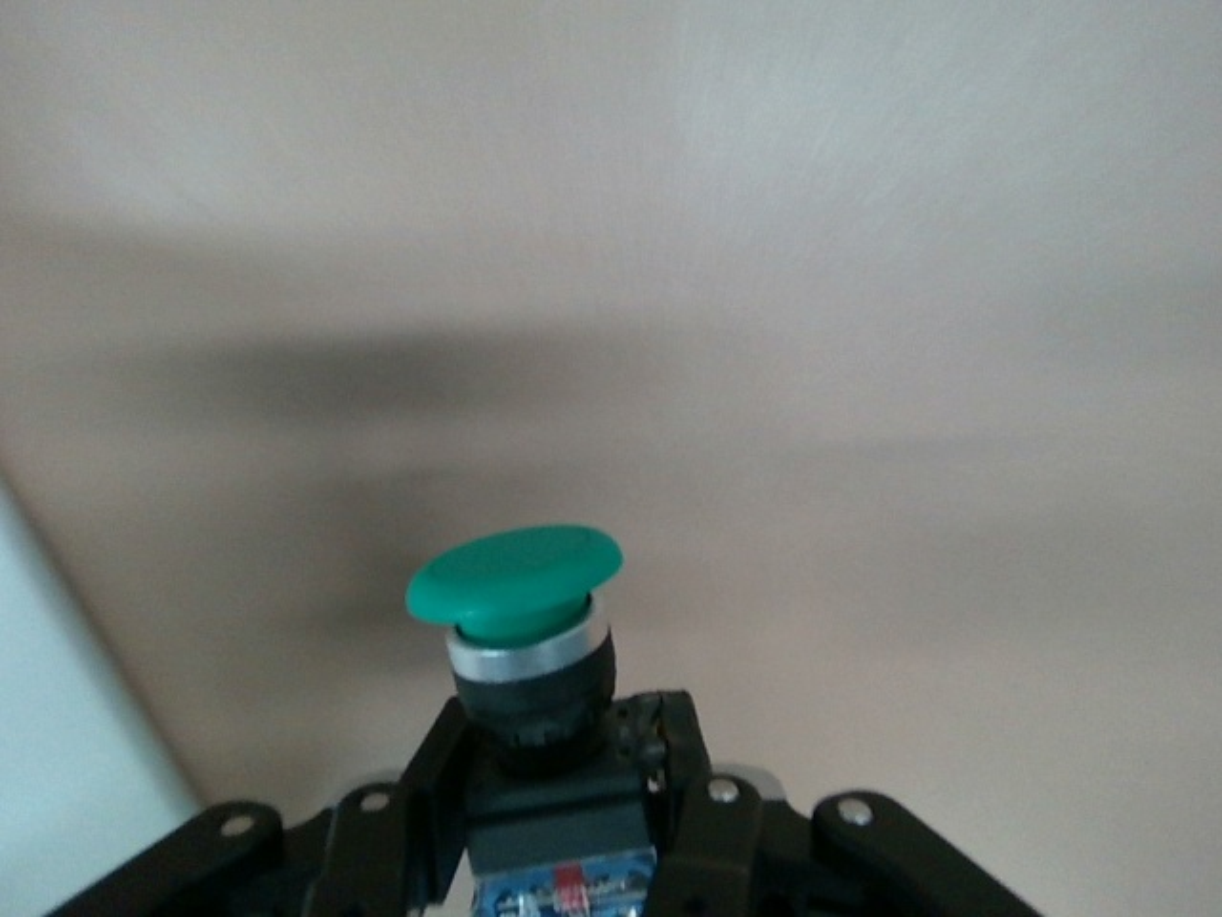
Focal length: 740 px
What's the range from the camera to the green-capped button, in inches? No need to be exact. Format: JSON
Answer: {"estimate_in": 5}
